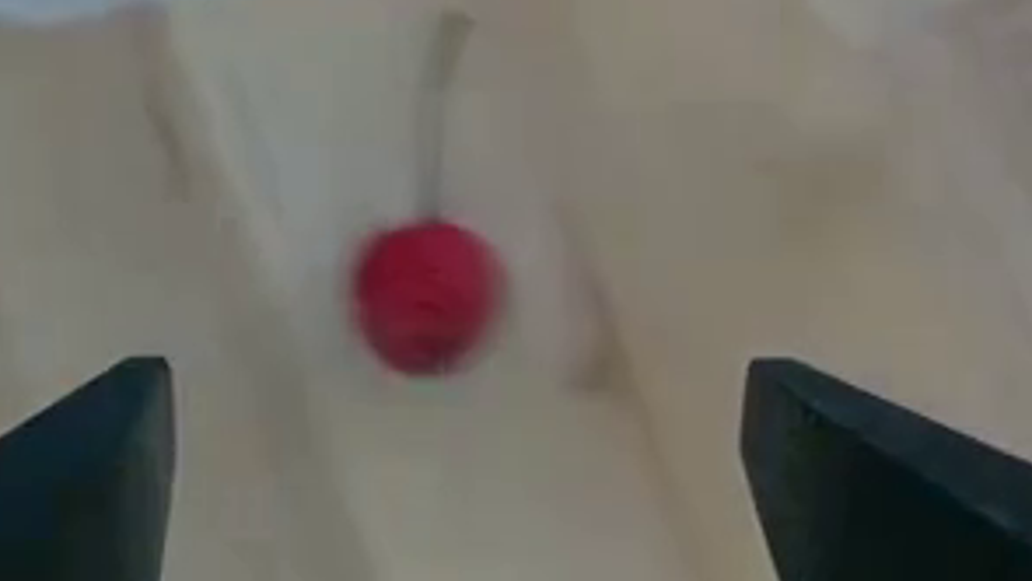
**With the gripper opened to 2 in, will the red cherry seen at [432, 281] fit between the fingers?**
Yes

